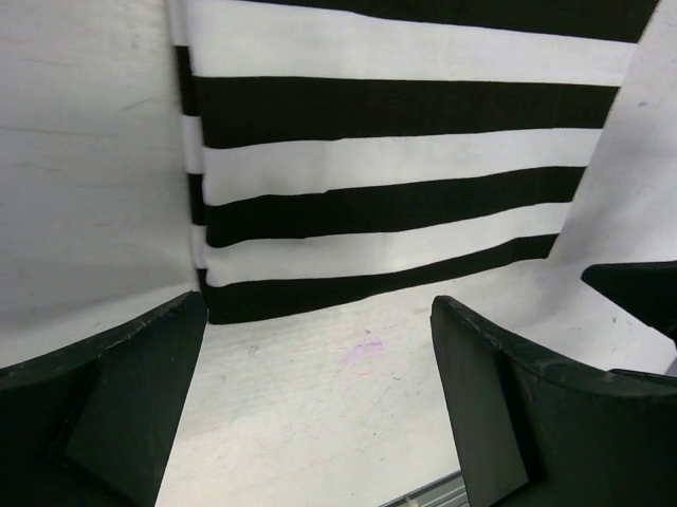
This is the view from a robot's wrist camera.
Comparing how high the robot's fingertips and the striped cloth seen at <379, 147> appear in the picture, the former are lower.
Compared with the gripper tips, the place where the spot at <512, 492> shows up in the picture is lower.
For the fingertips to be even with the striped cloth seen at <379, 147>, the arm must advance 2.5 in.
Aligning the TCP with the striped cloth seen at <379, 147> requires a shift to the right.
